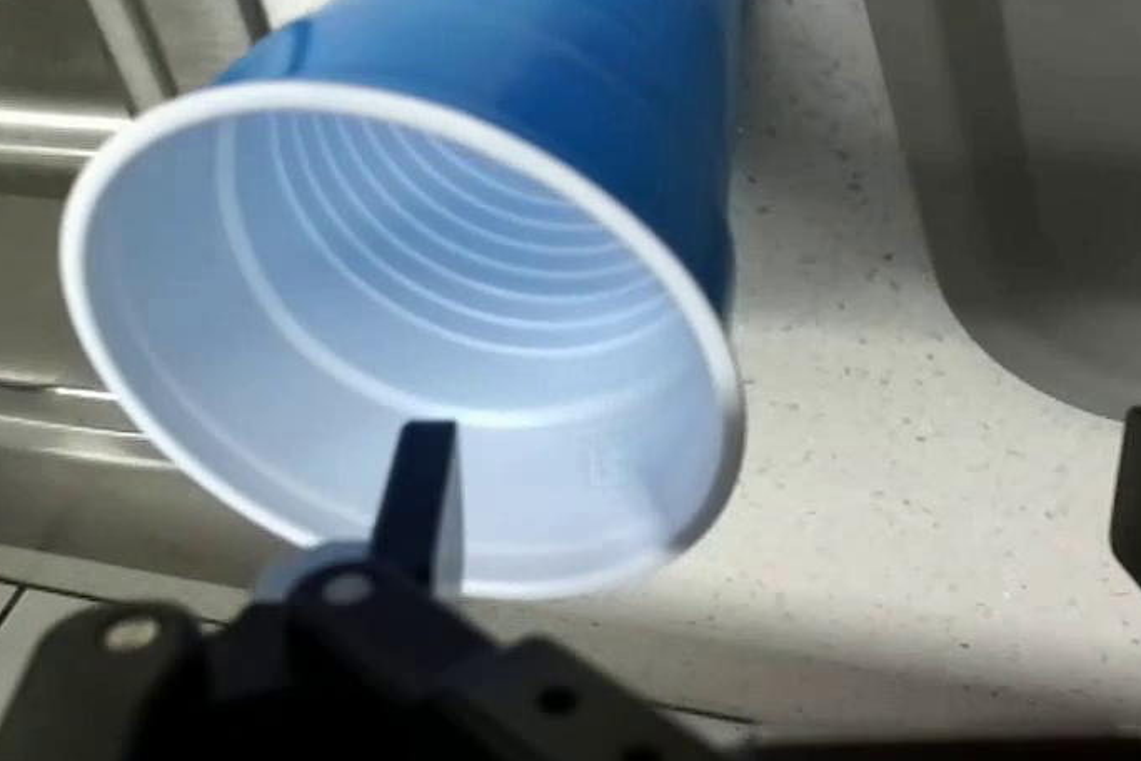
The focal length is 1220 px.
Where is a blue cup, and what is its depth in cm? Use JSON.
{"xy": [396, 232], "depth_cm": 20.9}
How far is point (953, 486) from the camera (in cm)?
32.2
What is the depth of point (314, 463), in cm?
19.6
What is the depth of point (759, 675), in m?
0.414
